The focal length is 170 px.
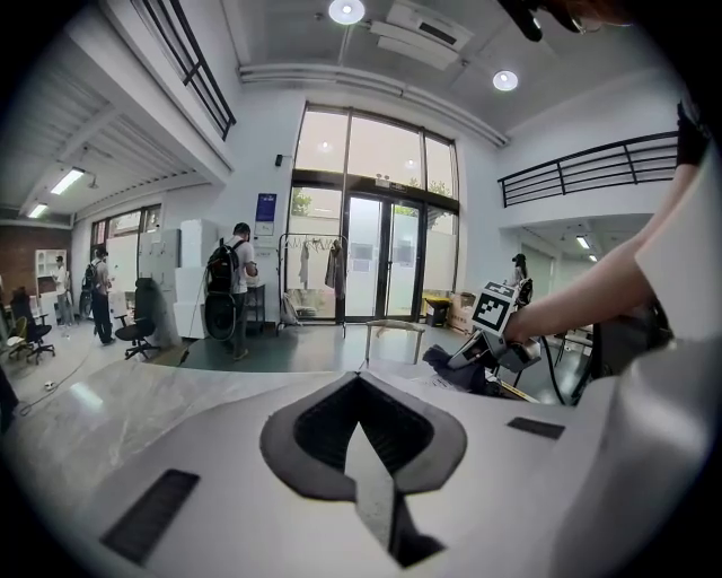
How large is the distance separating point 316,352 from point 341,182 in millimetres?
2710

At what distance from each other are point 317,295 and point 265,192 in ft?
6.059

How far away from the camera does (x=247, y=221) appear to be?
220.7 cm

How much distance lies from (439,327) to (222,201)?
4.335m

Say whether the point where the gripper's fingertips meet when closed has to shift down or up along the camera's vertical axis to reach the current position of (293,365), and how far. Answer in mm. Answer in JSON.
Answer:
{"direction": "down", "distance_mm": 740}

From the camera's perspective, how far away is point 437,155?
118.01 inches

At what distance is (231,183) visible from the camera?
2.060 meters

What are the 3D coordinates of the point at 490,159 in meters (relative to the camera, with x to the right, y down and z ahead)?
(3.281, -3.205, 2.927)

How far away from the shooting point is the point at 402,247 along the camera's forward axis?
310.1 centimetres

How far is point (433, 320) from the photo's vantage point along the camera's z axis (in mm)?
3131

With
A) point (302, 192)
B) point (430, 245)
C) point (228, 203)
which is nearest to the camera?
point (228, 203)

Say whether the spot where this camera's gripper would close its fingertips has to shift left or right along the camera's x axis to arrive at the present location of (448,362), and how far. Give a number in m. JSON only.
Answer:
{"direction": "right", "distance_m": 0.189}

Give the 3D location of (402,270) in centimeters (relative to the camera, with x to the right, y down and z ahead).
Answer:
(87.1, -37.9, 316.3)

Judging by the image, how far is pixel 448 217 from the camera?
127.84 inches

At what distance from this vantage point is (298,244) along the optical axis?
8.311ft

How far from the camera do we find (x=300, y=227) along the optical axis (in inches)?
105.82

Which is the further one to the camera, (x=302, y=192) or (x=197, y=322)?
(x=302, y=192)

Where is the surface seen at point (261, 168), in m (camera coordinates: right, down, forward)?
(-1.479, -1.900, 2.133)

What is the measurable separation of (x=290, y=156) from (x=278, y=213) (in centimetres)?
100.2

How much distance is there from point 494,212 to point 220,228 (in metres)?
5.426

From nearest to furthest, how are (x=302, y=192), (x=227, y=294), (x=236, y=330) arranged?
(x=227, y=294) → (x=236, y=330) → (x=302, y=192)

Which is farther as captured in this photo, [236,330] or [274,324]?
[274,324]

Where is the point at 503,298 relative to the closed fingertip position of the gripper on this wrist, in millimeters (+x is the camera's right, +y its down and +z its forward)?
(230, -40, 116)

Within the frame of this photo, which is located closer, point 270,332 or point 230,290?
point 230,290

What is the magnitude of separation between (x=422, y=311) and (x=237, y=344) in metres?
3.205

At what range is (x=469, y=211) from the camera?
9.807ft

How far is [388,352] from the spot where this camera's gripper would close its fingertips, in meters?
2.163
